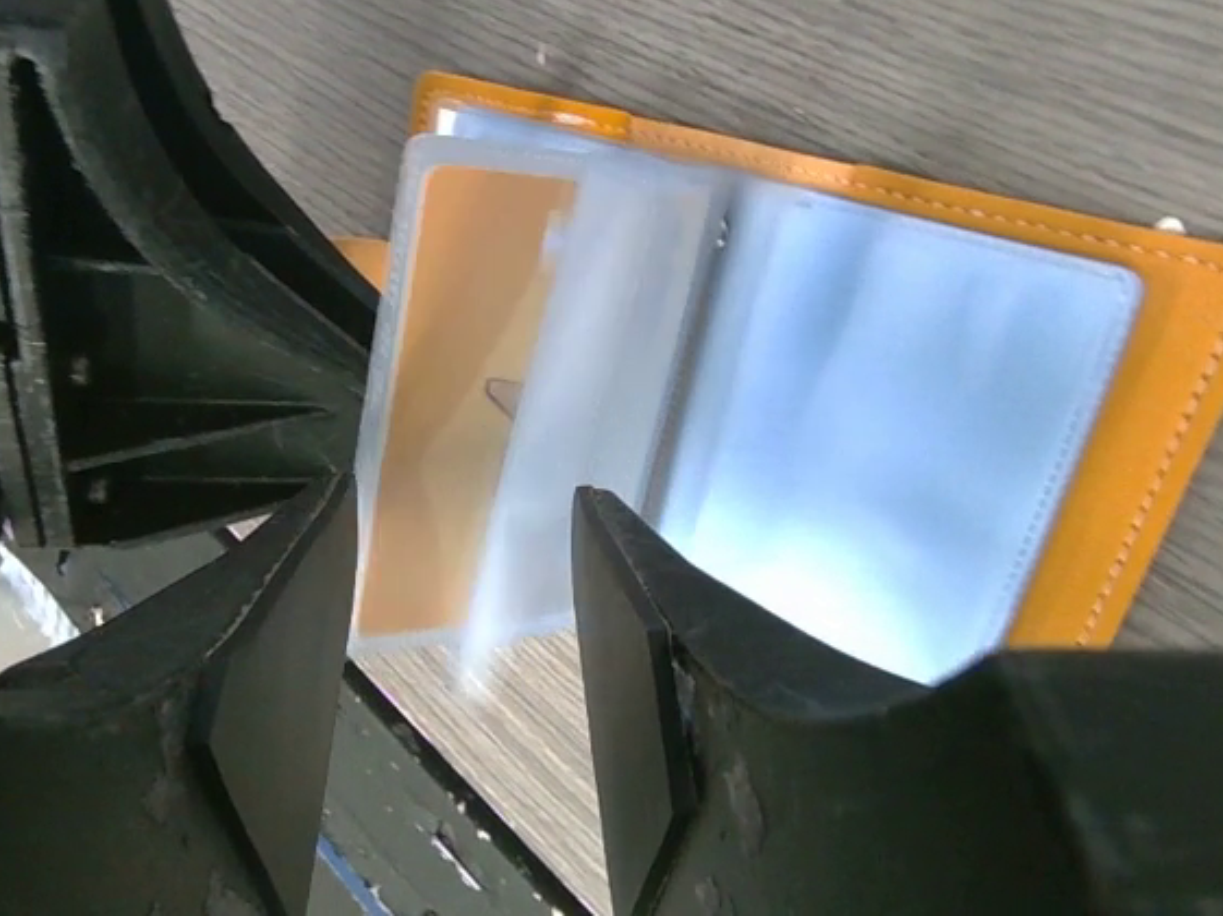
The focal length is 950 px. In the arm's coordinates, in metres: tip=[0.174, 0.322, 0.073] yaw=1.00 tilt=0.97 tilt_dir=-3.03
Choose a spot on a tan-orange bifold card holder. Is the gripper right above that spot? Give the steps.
Tan-orange bifold card holder: at (1211, 282)
Going straight down, the gripper lands at: (519, 482)
Gap right in the image ≈ 0.086 m
Gap up in the image ≈ 0.036 m
Image right, in the arm's axes = (cos(yaw), sin(yaw)) = (cos(1.00), sin(1.00)) = (0.540, 0.841)
Image up, in the arm's axes = (-sin(yaw), cos(yaw)) = (-0.841, 0.540)
Move = gap right × image right + gap up × image up = 0.086 × (0.540, 0.841) + 0.036 × (-0.841, 0.540) = (0.016, 0.092) m
New position = tip + move = (0.174, 0.322) + (0.016, 0.092) = (0.190, 0.414) m
Length of the move = √(0.016² + 0.092²) = 0.093 m
Lined up (within 0.02 m)? 0.093 ≥ 0.02, so no
